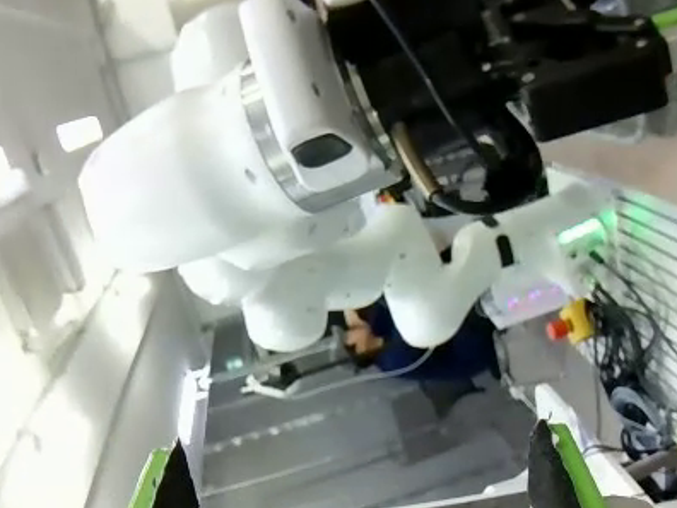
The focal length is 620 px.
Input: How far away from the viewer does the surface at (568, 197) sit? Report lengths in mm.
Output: 1048 millimetres
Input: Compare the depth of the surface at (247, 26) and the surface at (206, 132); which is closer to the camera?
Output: the surface at (247, 26)
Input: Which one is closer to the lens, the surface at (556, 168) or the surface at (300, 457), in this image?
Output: the surface at (556, 168)
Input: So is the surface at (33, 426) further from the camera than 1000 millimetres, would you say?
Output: yes
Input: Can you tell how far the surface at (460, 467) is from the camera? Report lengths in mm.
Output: 4091 millimetres
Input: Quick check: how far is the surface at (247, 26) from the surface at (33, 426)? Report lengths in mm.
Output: 2771 millimetres
